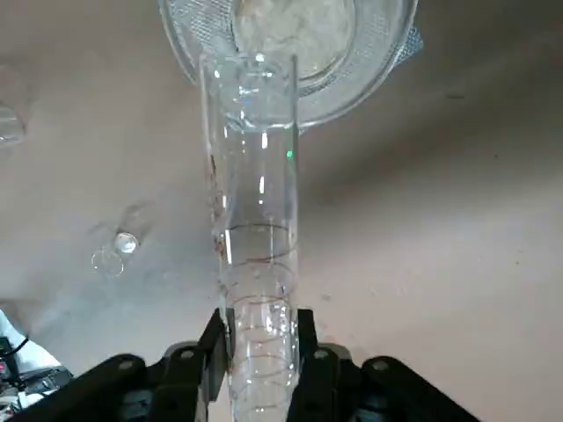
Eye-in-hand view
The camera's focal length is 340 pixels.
**Camera distance of the surface at (530,247)? Answer in centimeters.**
About 43.2 cm

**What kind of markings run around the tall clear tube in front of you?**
Thin reddish-brown rings

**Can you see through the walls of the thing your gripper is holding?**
Yes, it's transparent.

**Say which is nearer to the lens: the surface at (92,345) or the surface at (311,99).**
The surface at (311,99)

**Range to the graduated cylinder at (256,238)? Answer in centimeters.**
About 12.6 cm

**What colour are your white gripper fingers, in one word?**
Black

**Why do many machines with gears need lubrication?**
Lubrication reduces friction and wear between the gear teeth as they mesh.

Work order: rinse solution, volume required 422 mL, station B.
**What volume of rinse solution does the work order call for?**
422 mL

